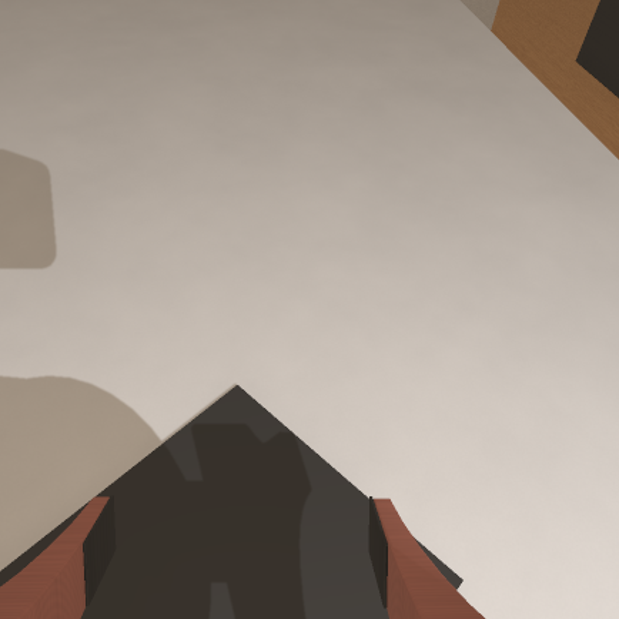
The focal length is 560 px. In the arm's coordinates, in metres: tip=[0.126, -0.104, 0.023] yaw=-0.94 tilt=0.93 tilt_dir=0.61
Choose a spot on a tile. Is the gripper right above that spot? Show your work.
Tile: pixel (234, 531)
Where the gripper would land if it went straight down: (242, 581)
Error right in the image: about -0.004 m
Error up in the image: about 0.015 m
Image right, in the arm's axes = (cos(yaw), sin(yaw)) = (cos(-0.94), sin(-0.94)) = (0.590, -0.808)
Image up, in the arm's axes = (-sin(yaw), cos(yaw)) = (0.808, 0.590)
Move = error right * image right + error up * image up = -0.004 * (0.590, -0.808) + 0.015 * (0.808, 0.590) = (0.010, 0.012) m
Target = tip + move = (0.126, -0.104) + (0.010, 0.012) = (0.136, -0.092) m
Distance to move = sqrt(0.010^2 + 0.012^2) = 0.016 m
Lined up (within 0.02 m)? 0.016 < 0.02, so yes
